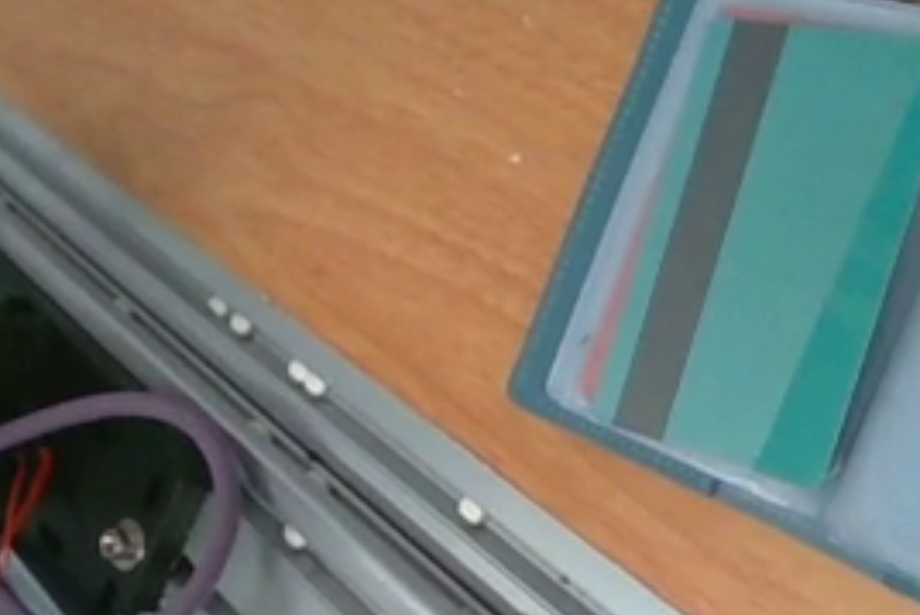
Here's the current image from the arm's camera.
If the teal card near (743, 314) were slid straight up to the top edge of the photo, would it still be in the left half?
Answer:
no
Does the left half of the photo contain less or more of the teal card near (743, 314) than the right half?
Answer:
less
